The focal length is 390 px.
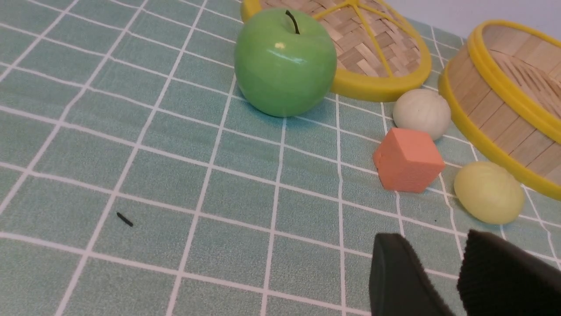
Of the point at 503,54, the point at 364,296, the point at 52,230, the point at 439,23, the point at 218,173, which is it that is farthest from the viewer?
the point at 439,23

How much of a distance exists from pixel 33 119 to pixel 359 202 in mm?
226

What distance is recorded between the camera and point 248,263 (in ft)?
0.768

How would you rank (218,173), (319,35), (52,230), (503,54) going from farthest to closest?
(503,54) > (319,35) > (218,173) > (52,230)

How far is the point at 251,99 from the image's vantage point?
0.309 meters

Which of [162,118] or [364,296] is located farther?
[162,118]

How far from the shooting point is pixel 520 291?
0.303 ft

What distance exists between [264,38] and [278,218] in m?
0.128

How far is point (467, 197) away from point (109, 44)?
31.2cm

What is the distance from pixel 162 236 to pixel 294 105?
0.458ft

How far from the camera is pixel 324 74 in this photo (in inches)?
11.74

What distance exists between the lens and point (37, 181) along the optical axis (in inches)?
8.77

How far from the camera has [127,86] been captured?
29.5cm

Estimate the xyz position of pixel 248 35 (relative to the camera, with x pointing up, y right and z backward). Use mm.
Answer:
(94, -26, -293)

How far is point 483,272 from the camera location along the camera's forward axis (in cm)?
10.7

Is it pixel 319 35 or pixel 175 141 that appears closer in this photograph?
pixel 175 141

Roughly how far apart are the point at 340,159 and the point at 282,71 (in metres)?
0.087

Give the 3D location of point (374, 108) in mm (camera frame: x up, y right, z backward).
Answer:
(53, 89, -388)

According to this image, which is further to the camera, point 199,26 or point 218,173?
point 199,26

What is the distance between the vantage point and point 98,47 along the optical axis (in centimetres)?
31.1

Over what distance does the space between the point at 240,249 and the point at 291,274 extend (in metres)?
0.034

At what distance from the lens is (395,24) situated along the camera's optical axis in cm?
45.8

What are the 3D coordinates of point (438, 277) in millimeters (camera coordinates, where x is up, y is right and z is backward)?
(-80, 108, -277)
